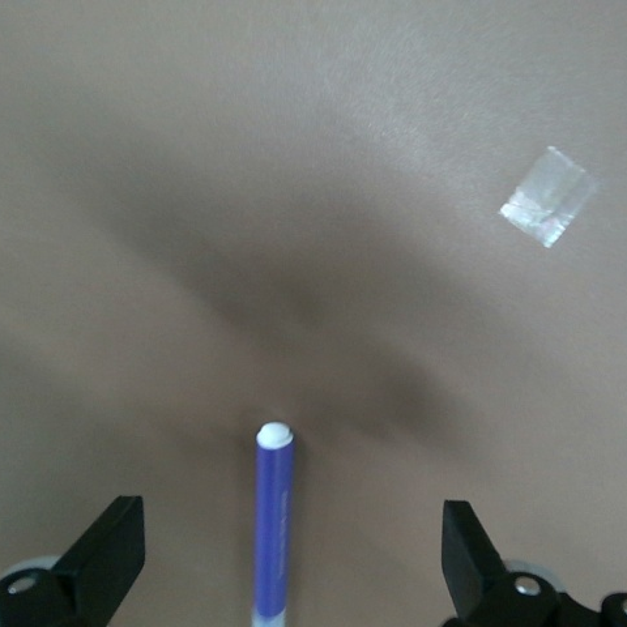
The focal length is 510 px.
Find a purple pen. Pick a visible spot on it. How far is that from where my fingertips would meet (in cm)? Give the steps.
Where the fingertips would meet: pixel (294, 510), depth ≈ 16.4 cm
Purple pen: pixel (273, 524), depth ≈ 22.7 cm
Forward = object depth − fingertip depth = 22.7 − 16.4 = 6.3 cm
Right of the fingertips ≈ -1.4 cm
Down from the fingertips ≈ 3.0 cm
Distance = √(forward² + right² + down²) = √(6.3² + (-1.4)² + 3.0²) = 7.1 cm
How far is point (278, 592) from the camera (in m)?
0.24
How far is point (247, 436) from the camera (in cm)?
22.5
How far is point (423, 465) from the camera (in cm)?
22.1
